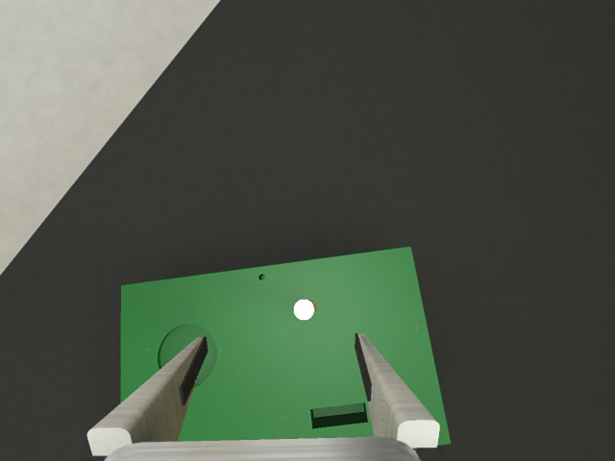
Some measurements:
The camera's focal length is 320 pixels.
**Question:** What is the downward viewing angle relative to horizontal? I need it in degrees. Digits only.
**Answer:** 77

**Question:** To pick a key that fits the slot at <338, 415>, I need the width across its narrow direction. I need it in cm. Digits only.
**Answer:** 1.0

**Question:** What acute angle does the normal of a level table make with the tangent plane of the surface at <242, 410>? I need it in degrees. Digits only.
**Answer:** 90

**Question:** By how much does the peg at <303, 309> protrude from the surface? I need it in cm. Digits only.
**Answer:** 4.3

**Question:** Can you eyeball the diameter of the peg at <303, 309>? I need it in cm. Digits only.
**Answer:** 1.0

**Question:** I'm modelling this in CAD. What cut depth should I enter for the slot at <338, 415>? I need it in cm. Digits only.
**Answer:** 1.8

